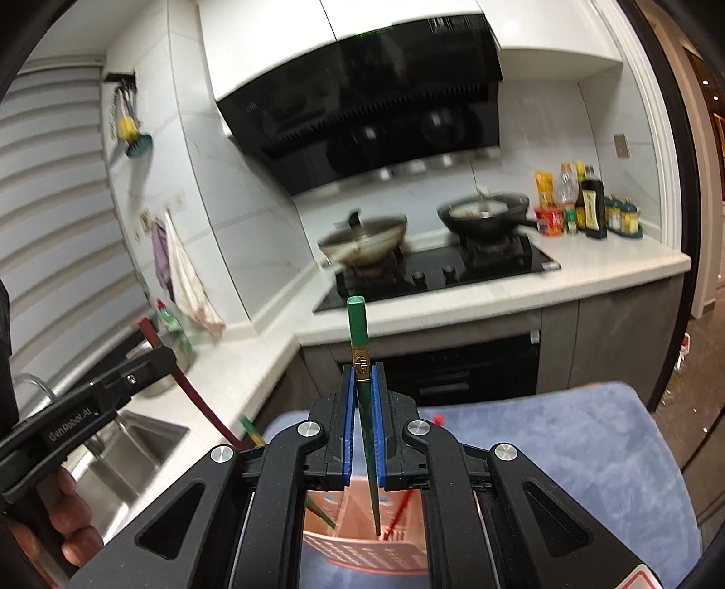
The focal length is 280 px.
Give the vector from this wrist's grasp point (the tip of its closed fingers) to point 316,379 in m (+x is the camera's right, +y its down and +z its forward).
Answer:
(-0.152, 0.201, 0.727)

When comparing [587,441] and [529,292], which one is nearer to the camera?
[587,441]

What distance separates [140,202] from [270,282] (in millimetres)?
582

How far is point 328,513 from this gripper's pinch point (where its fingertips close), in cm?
23.0

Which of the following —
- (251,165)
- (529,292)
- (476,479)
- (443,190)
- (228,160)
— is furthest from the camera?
(443,190)

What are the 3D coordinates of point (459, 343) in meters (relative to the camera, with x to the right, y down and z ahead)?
(0.250, 0.102, 0.706)

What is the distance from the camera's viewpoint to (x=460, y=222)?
0.80 meters

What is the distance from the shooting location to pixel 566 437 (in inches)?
11.50

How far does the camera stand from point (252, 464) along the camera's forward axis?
0.07 metres

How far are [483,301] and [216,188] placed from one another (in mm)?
820

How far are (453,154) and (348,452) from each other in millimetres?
1109

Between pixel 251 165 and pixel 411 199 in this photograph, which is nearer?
pixel 251 165

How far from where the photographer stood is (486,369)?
0.73 meters

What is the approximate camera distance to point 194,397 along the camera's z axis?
0.16 m

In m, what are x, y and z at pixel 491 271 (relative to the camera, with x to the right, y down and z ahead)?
(0.369, -0.095, 0.752)

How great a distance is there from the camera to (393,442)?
0.07 metres

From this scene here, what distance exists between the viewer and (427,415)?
1.466 ft

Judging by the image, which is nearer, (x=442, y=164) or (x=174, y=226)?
(x=174, y=226)

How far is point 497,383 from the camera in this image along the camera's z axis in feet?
2.46

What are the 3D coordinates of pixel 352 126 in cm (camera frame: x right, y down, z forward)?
(-4.2, -62.8, 84.7)

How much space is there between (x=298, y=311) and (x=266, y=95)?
2.408 feet

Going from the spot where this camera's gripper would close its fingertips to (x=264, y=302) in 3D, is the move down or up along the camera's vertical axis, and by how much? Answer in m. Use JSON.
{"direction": "up", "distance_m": 0.043}

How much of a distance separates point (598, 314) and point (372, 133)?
0.94m

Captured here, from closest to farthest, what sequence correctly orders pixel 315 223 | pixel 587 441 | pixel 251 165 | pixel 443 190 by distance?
1. pixel 587 441
2. pixel 251 165
3. pixel 443 190
4. pixel 315 223

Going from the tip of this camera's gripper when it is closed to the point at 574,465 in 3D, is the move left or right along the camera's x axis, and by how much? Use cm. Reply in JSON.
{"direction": "right", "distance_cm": 27.5}

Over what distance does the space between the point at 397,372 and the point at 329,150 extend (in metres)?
0.82

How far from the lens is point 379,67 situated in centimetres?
60.3
